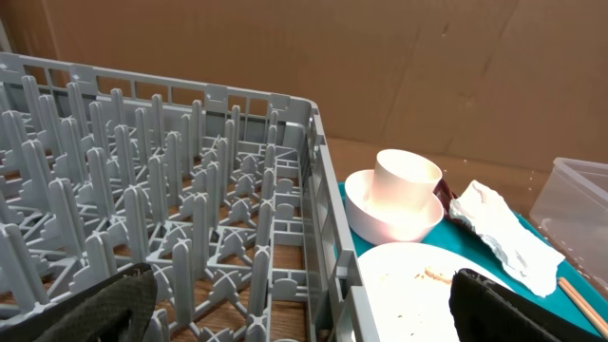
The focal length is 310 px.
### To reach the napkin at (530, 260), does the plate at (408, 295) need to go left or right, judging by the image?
right

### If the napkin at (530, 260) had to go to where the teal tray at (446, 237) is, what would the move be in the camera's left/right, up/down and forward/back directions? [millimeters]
left 77, up 18, forward 45

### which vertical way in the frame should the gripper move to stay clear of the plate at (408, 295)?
up

